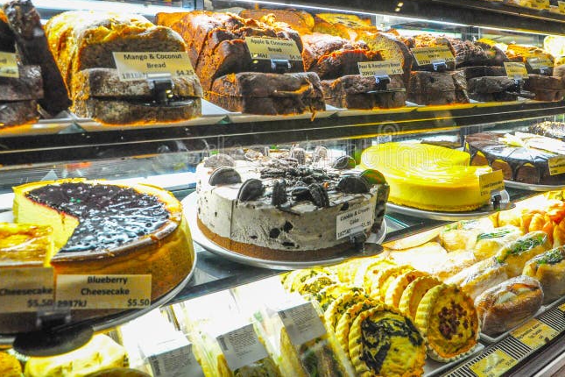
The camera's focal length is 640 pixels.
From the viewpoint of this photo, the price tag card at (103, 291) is 0.728 m away.
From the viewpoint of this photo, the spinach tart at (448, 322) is 1.014 m away.
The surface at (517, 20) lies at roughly 1.324 m from the camera.
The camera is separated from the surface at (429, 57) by 1.141 m.
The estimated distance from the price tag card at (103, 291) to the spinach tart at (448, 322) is 0.537 m.
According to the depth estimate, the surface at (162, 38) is 0.792 m from the camera.
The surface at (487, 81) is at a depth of 1.227 m.
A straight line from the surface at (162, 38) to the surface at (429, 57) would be 0.517 m long.
